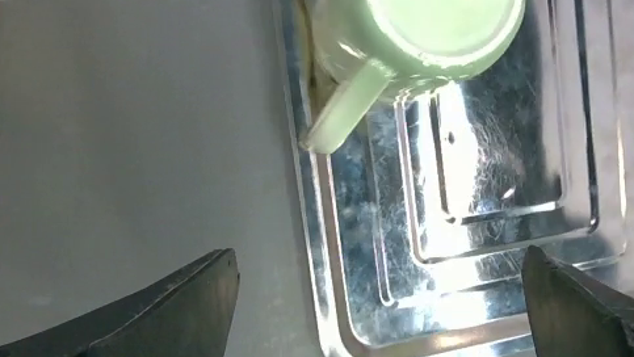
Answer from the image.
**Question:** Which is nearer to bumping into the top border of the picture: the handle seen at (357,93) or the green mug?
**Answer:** The green mug

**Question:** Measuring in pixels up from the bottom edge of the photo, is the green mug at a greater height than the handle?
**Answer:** Yes

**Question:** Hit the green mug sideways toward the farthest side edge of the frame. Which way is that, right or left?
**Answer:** Left

